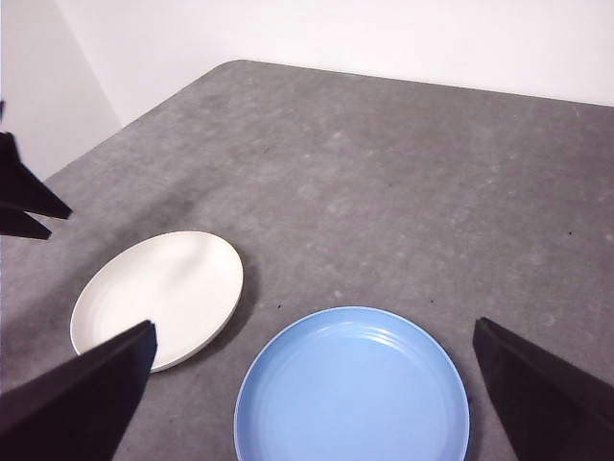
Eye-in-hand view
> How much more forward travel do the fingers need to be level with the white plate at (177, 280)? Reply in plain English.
In the pointing direction, the distance still to close between the jaws and the white plate at (177, 280) is 36.7 centimeters.
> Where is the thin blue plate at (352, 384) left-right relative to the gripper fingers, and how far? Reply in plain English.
Laterally, the thin blue plate at (352, 384) lies away from the gripper tips by 3.5 centimeters to the right.
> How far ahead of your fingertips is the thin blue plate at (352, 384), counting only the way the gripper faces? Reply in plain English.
In the gripper's forward direction, the gap from the tips to the thin blue plate at (352, 384) measures 21.9 centimeters.
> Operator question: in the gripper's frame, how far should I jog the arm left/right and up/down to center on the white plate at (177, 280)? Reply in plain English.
To line the gripper up with the white plate at (177, 280) in its own frame, it should move 16.7 centimeters to the left and 17.9 centimeters down.
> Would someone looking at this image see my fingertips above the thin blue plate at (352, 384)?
Yes.
